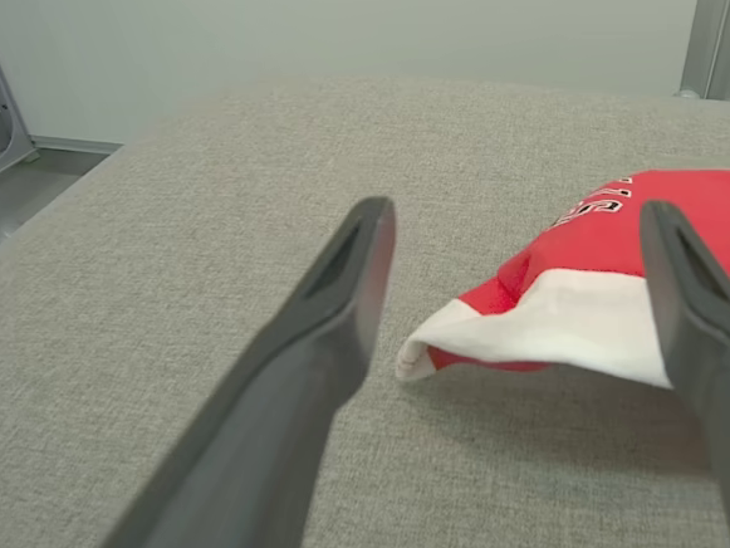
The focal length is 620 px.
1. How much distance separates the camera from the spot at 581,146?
About 33.5 centimeters from the camera.
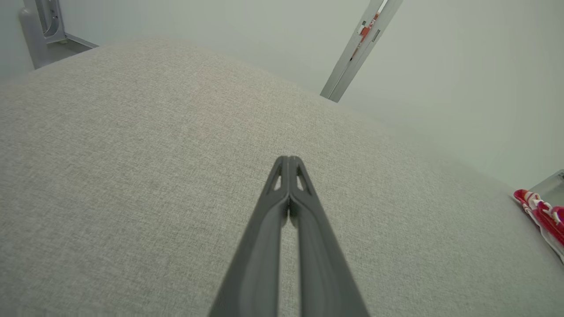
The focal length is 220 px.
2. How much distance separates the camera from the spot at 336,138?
About 32.5 centimeters from the camera.
